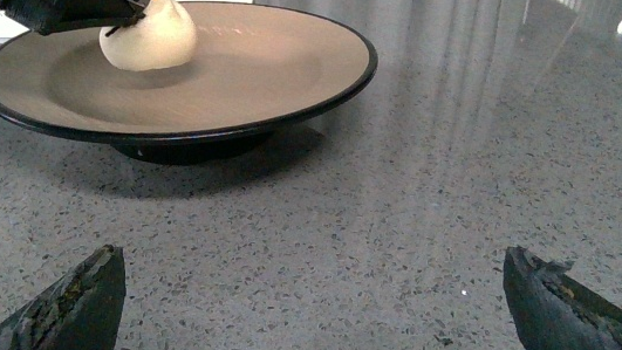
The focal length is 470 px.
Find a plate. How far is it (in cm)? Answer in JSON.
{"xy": [270, 68], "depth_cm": 32.1}
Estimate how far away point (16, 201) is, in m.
0.227
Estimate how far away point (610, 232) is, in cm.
20.7
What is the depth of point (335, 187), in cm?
23.8
